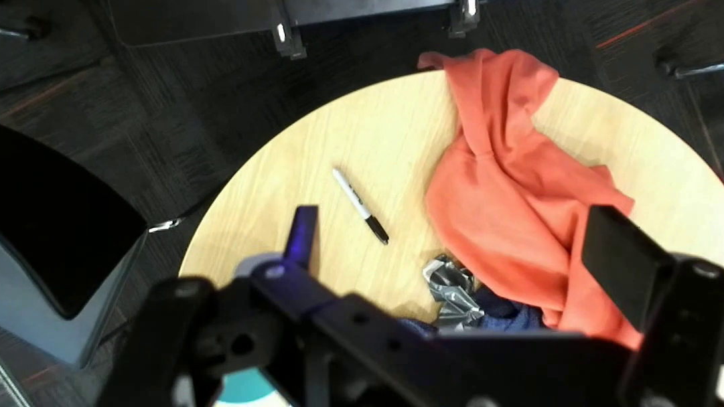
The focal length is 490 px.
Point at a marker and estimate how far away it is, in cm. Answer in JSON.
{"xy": [368, 217], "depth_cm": 70.6}
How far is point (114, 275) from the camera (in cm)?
95.4
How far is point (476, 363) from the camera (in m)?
0.087
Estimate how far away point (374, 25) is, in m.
1.366
